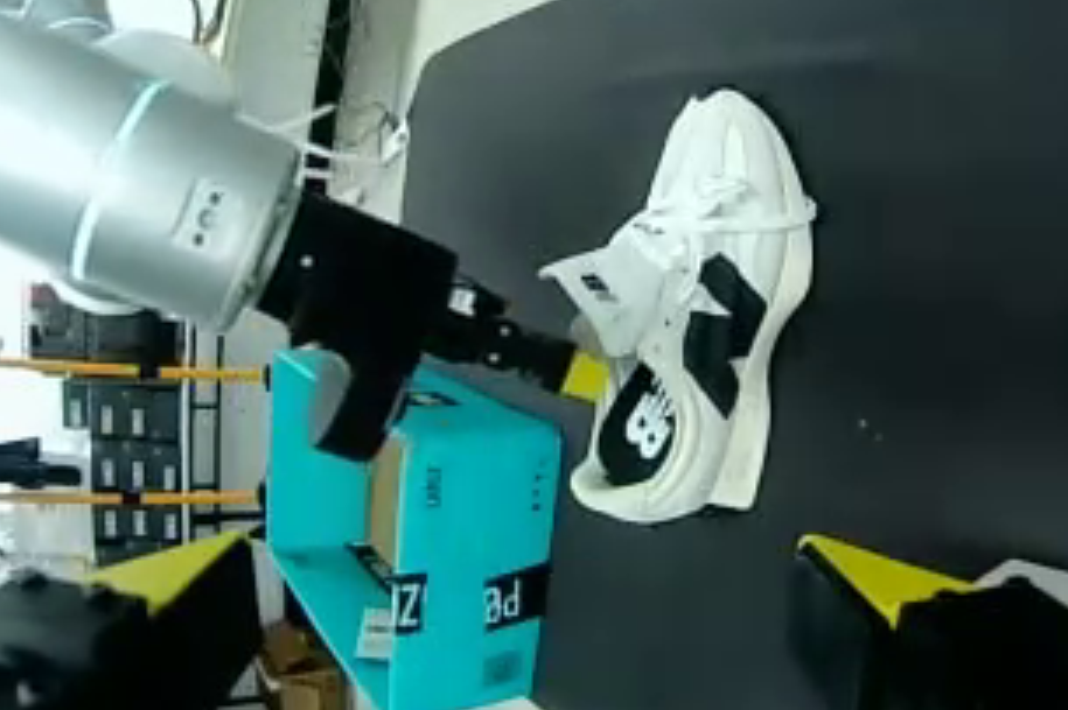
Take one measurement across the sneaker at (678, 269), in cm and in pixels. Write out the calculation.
Real size ≈ 27.9 cm
Edges: (616, 514), (723, 94)
Size in the image = √((723 - 616)² + (514 - 94)²) = 433 px
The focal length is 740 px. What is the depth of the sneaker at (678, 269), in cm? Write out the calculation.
Depth = focal length · real size / size in the image = 740 · 27.9 / 433 = 47.7 cm
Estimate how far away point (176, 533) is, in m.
2.71
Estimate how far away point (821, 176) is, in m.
0.45
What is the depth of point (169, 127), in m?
0.28
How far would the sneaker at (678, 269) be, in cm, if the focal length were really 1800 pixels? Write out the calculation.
Depth = focal length · real size / size in the image = 1800 · 27.9 / 433 = 116.0 cm
